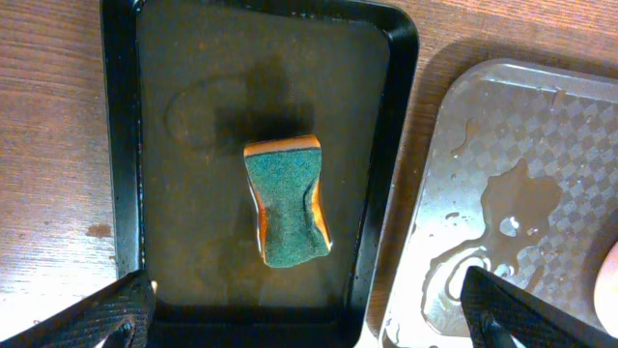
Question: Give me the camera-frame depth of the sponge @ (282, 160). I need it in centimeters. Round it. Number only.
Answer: 22

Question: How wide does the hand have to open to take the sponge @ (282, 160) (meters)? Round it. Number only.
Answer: 0.05

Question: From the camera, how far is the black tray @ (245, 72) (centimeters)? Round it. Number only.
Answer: 23

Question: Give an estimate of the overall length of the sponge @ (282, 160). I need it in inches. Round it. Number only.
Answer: 4

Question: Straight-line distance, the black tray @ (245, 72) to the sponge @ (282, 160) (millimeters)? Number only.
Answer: 72

